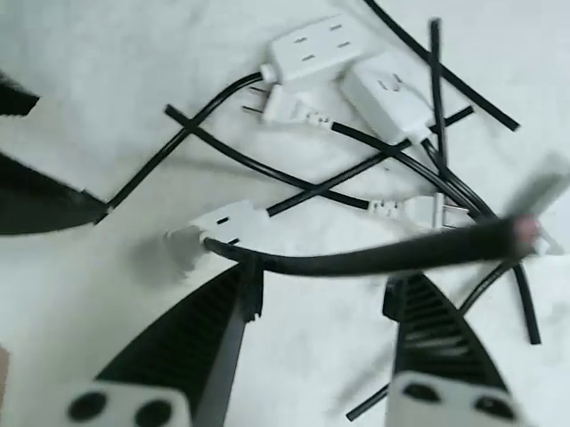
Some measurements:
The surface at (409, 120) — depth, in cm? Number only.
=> 21.5
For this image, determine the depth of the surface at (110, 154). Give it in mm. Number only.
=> 230
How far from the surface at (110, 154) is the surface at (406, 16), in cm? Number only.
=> 19.7
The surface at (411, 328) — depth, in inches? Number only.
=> 3.8
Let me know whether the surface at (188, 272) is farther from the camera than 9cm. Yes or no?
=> yes
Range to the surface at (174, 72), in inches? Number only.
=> 9.5
